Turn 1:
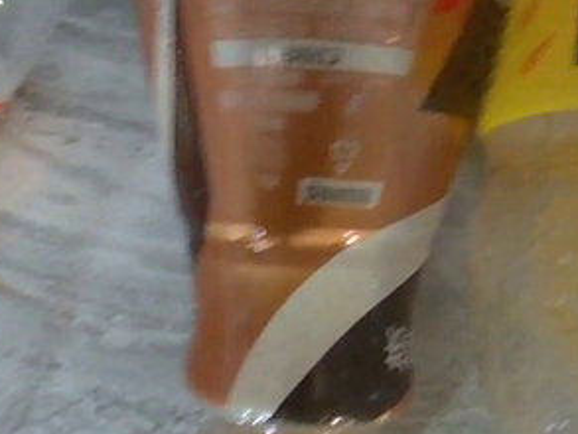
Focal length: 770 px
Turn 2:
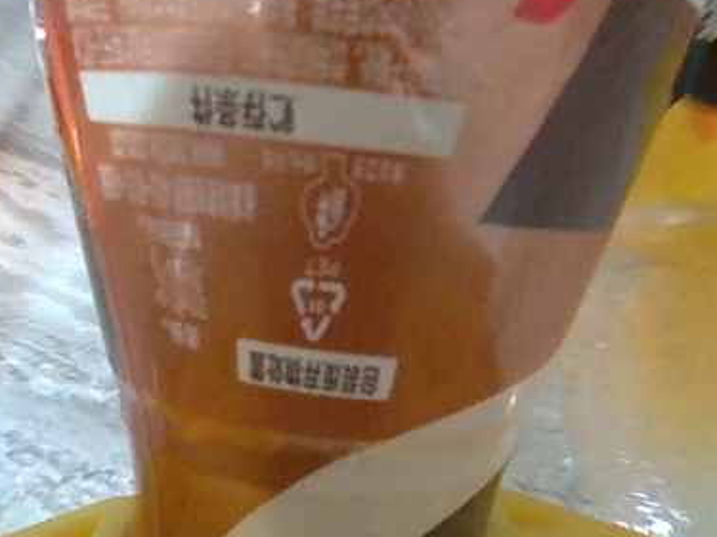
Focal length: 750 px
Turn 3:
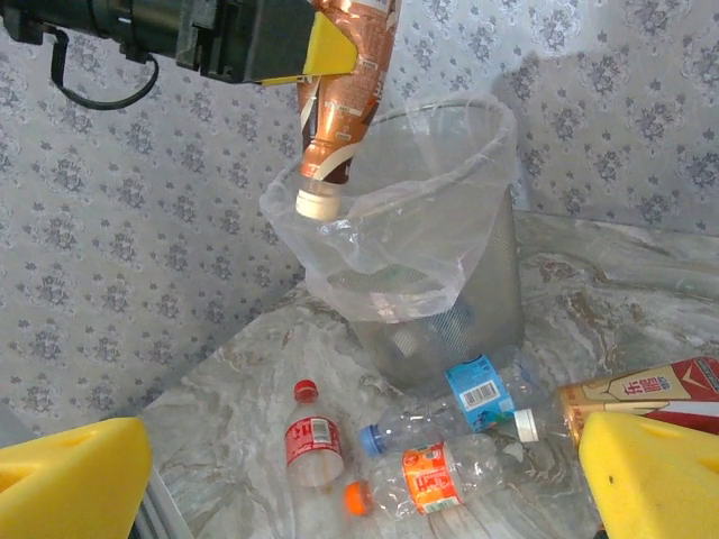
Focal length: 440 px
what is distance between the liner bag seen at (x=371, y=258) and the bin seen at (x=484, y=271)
14.1 centimeters
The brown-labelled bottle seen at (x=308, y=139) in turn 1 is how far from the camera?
10.2 centimeters
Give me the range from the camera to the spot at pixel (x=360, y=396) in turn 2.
5.7 centimeters
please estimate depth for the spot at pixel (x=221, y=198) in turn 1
10.8 centimeters
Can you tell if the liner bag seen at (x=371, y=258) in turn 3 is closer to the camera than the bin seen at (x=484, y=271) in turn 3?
yes
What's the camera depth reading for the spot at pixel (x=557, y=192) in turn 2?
5.7 centimeters
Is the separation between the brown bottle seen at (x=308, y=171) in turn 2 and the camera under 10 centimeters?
yes
